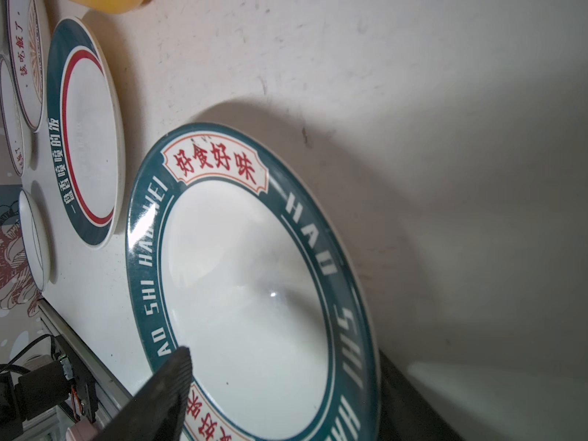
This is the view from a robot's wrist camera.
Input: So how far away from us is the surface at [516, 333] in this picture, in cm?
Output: 7.3
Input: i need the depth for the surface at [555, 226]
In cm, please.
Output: 6.5
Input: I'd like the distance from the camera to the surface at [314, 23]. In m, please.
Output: 0.087
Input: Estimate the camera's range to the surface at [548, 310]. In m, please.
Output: 0.069
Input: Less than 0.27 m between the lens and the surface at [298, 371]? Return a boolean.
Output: True
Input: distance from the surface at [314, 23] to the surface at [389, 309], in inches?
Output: 3.9
